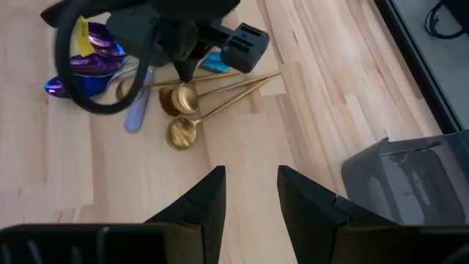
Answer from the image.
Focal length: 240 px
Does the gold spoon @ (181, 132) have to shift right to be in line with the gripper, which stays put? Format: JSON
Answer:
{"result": true}
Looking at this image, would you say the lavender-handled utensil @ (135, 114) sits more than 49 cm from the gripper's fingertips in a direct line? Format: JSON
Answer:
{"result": false}
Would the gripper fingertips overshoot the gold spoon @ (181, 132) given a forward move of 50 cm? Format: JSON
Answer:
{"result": true}
